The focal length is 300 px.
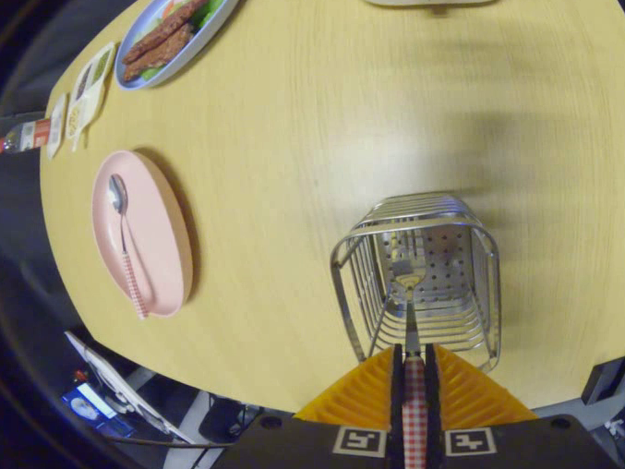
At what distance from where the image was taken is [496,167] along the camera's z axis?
182 millimetres

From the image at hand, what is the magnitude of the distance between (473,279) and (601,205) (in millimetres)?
134

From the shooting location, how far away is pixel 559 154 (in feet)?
0.522

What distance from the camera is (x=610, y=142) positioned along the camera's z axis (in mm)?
136

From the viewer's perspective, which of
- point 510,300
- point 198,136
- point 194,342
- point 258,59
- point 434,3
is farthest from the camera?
point 194,342

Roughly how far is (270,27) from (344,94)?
12.6cm

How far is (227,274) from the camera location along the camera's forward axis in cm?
29.7

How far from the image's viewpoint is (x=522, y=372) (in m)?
0.212

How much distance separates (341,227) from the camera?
238 mm

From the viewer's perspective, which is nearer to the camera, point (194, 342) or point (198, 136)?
point (198, 136)

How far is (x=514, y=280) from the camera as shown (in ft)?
0.642

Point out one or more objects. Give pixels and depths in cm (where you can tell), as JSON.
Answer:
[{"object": "pink plate", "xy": [159, 239]}, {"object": "table", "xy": [343, 105], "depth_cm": 21.3}, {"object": "wire cutlery holder", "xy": [417, 277]}]

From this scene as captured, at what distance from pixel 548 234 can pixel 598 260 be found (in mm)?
63

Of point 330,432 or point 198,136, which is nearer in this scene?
point 330,432

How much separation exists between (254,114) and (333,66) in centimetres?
8.3

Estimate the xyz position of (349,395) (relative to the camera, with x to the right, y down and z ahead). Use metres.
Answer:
(0.007, 0.067, 0.094)

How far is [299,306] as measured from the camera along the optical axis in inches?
10.81

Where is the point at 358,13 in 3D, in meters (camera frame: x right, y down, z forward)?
(0.014, -0.215, 0.187)
